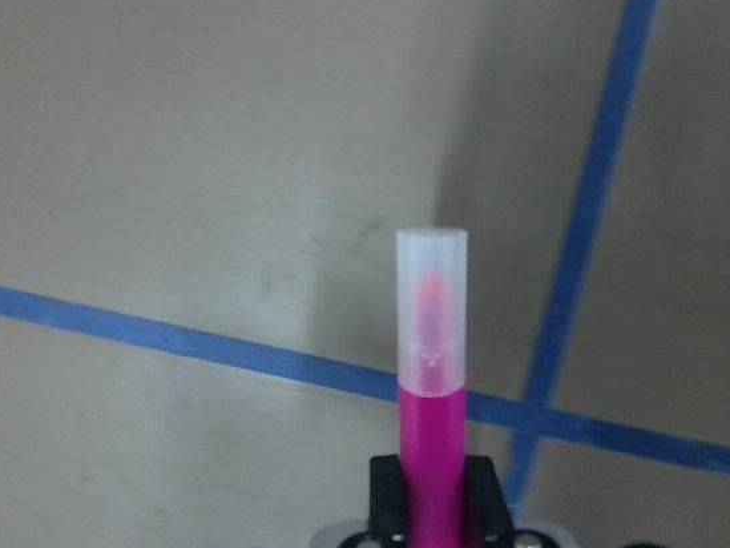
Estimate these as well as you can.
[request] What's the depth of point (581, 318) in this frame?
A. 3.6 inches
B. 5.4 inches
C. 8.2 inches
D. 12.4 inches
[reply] C
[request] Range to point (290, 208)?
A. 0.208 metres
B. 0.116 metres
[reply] A
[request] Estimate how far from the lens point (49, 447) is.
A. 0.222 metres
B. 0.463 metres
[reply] A
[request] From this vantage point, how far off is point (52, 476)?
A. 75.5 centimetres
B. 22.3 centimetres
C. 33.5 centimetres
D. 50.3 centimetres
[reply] B
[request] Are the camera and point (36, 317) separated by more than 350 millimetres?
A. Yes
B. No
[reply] B
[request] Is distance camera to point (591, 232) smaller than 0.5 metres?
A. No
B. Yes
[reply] B
